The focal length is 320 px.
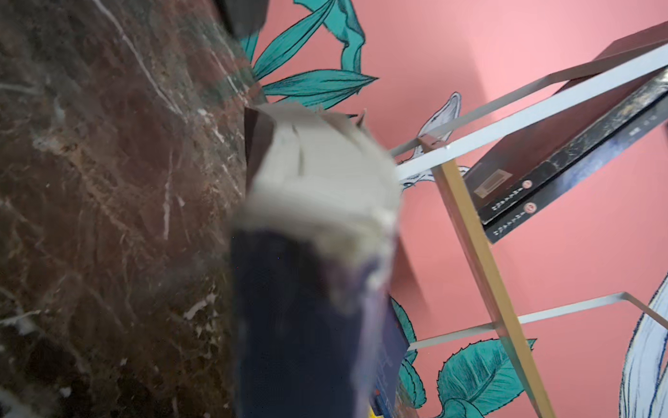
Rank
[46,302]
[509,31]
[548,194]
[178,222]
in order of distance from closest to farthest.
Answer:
[46,302], [178,222], [548,194], [509,31]

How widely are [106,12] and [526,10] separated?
21.68 inches

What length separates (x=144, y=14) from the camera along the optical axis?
1.006 ft

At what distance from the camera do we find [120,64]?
0.811 ft

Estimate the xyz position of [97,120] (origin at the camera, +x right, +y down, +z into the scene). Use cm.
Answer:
(-16.5, -5.7, 20.6)

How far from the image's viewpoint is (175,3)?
1.232 feet

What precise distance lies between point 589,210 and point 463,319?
27.1 centimetres

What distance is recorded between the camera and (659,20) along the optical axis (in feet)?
1.67

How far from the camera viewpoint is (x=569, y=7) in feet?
1.68

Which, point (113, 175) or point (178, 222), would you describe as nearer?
point (113, 175)

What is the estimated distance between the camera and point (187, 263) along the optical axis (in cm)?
23.8

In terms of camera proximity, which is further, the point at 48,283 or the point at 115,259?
the point at 115,259

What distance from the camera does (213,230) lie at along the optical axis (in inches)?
11.17

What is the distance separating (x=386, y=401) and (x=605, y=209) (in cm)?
49.4

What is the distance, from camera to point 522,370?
0.31 m

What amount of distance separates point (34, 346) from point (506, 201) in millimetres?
324

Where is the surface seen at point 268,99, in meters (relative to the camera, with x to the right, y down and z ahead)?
(-0.121, -0.185, 0.577)

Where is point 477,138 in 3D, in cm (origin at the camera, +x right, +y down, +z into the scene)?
(10.8, -5.0, 26.3)

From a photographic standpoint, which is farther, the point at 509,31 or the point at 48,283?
the point at 509,31

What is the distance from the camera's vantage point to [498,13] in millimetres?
517

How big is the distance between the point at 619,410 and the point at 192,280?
2.762 feet

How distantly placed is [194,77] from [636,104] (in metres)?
0.39

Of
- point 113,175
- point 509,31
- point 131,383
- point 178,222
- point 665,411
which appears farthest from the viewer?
point 665,411
